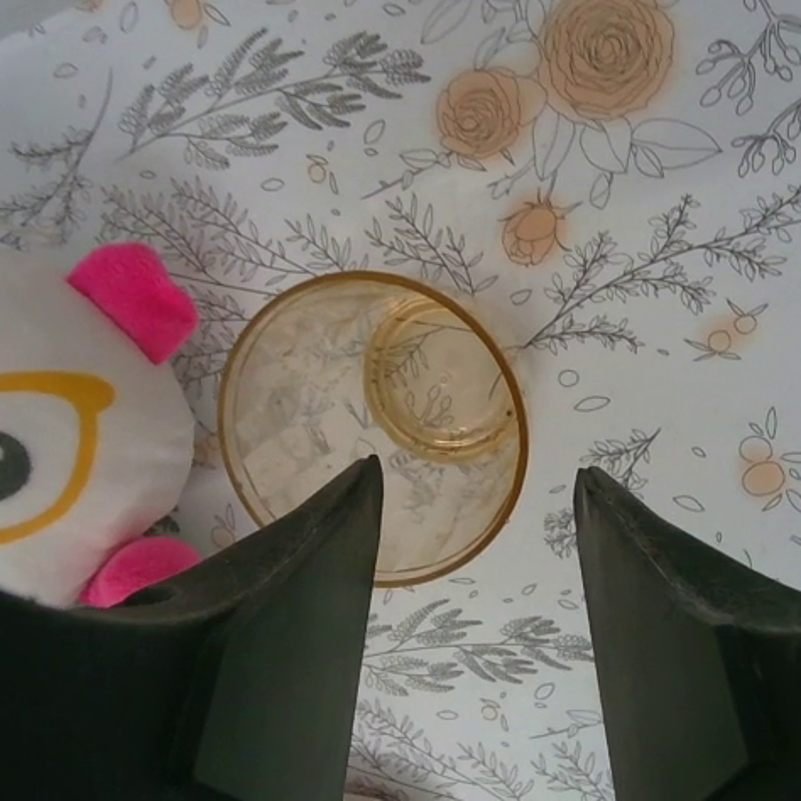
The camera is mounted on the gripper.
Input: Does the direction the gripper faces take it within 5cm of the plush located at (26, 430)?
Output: No
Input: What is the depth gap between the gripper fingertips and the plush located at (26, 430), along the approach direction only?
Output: About 2.6cm
